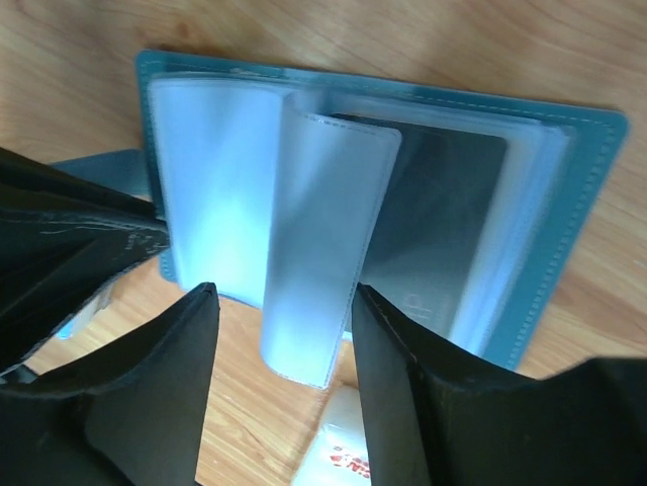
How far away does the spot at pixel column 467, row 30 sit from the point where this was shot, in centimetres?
12.7 centimetres

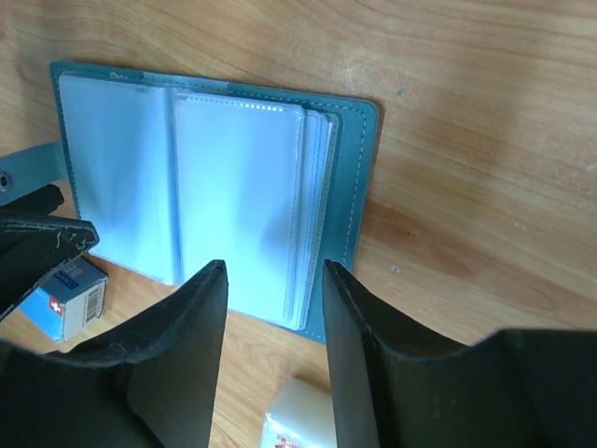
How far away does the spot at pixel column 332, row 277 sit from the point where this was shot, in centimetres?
12.3 centimetres

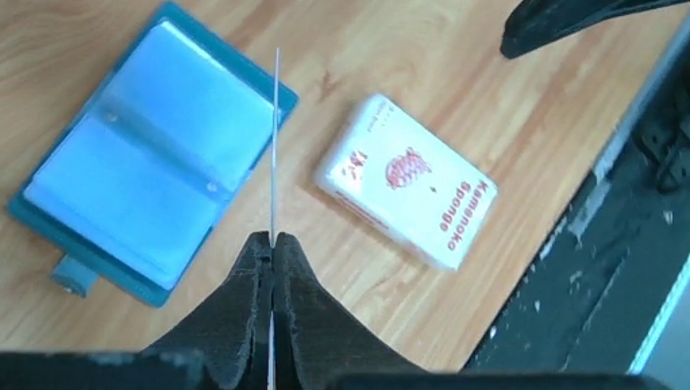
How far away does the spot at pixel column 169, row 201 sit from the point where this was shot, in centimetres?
33.1 centimetres

